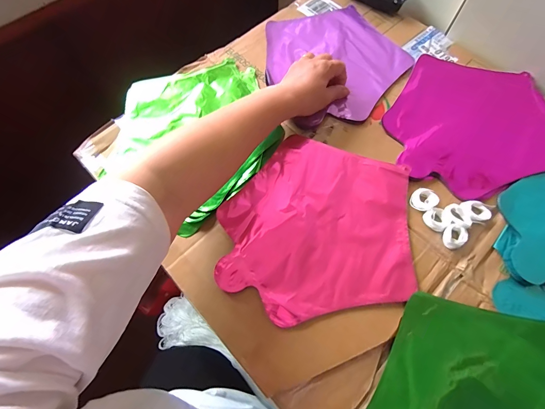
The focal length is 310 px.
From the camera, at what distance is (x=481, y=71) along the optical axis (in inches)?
18.77

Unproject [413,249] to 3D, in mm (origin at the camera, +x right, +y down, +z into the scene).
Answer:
(168, 53, 373)

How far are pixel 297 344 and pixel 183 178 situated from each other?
0.708 ft

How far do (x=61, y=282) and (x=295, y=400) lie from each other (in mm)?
258

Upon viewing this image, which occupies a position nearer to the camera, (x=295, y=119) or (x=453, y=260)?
(x=453, y=260)

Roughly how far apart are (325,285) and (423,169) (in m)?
0.203

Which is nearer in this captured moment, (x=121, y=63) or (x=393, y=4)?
(x=393, y=4)

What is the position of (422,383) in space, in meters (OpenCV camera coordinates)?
(0.154, 0.183, 0.329)

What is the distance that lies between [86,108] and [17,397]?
1.031 metres

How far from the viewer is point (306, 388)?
1.081 ft

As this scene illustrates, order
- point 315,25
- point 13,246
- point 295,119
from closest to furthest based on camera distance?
point 13,246 < point 295,119 < point 315,25

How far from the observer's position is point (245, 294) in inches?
14.04

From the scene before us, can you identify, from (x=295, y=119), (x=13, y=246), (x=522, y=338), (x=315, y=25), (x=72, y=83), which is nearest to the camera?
(x=13, y=246)

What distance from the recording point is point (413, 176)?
0.402m

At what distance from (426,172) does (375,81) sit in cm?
16.9

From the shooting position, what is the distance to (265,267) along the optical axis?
361 mm

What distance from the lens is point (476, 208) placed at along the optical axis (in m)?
0.394

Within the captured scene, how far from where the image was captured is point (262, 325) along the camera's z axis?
1.143ft

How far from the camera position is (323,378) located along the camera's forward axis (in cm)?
33.2

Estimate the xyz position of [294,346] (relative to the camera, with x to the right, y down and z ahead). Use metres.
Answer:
(0.024, 0.153, 0.341)

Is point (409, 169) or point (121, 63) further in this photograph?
point (121, 63)

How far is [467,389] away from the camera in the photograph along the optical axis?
330 mm

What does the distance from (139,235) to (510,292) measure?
1.293ft
